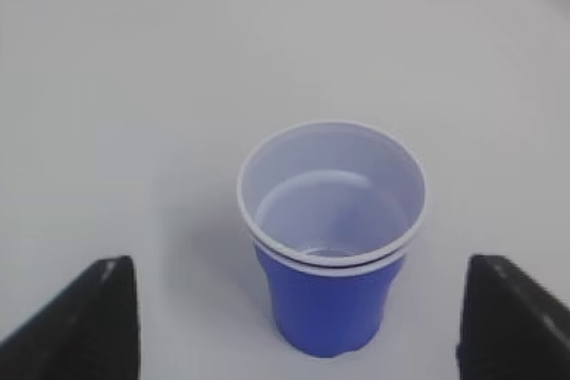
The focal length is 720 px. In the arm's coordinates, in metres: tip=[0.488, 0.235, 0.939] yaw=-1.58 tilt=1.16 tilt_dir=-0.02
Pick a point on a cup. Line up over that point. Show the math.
Cup: pixel (329, 232)
Going straight down, the gripper lands: below the image
Error right in the image ≈ 0.017 m
Error up in the image ≈ 0.119 m
Image right, in the arm's axes = (cos(yaw), sin(yaw)) = (cos(-1.58), sin(-1.58)) = (-0.009, -1.000)
Image up, in the arm's axes = (-sin(yaw), cos(yaw)) = (1.000, -0.009)
Move = error right * image right + error up * image up = 0.017 * (-0.009, -1.000) + 0.119 * (1.000, -0.009) = (0.119, -0.018) m
Target = tip + move = (0.488, 0.235) + (0.119, -0.018) = (0.607, 0.217) m
Length of the move = sqrt(0.119^2 + (-0.018)^2) = 0.120 m
Lined up before moving (within 0.02 m)? 0.120 >= 0.02, so no
